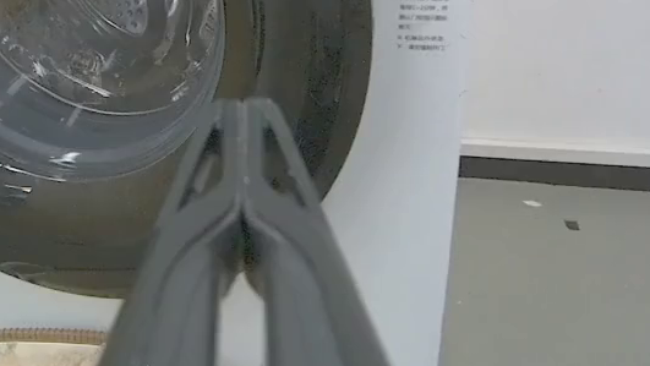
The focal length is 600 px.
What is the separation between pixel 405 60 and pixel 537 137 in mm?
645

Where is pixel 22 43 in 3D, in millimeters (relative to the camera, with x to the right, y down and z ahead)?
(-261, -118, 476)

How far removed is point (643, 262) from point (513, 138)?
0.24 meters

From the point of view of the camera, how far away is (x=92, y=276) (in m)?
0.50

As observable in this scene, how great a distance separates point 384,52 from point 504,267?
0.57 metres

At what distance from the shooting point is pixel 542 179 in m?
1.02

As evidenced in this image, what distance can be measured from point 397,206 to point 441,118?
0.264ft

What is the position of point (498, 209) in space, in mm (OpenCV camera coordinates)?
(263, 38, 986)

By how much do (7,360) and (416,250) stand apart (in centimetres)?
39.8

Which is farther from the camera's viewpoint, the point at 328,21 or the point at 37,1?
the point at 37,1

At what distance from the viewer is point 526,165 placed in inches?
39.61

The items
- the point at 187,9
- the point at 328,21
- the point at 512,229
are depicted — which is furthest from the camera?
the point at 512,229

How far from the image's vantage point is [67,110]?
0.51 m

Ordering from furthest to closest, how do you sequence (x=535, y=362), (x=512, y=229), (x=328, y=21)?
(x=512, y=229)
(x=535, y=362)
(x=328, y=21)

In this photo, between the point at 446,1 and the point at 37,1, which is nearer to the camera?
the point at 446,1

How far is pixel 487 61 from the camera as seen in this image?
91.0 cm

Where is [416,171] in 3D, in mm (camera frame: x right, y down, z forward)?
(64, -9, 442)

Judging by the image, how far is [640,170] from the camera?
3.243 feet

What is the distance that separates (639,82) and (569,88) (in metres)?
0.09

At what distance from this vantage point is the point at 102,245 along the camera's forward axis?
0.49 metres

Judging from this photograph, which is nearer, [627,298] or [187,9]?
[187,9]

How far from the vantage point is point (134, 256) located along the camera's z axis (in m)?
0.48

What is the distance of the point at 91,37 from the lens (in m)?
0.47
